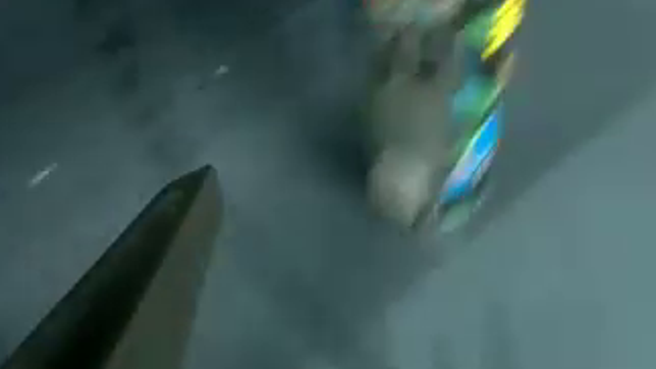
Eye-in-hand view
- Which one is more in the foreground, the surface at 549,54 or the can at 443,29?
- The can at 443,29, I think.
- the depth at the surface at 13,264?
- Maybe 14.7 inches.
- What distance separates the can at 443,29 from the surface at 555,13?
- Close to 9.3 inches.
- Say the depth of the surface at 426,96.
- It's about 11.0 inches away.
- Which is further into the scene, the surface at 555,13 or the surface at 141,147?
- That's the surface at 555,13.
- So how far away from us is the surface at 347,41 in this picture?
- 17.5 inches, roughly.
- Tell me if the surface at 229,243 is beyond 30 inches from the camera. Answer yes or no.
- No
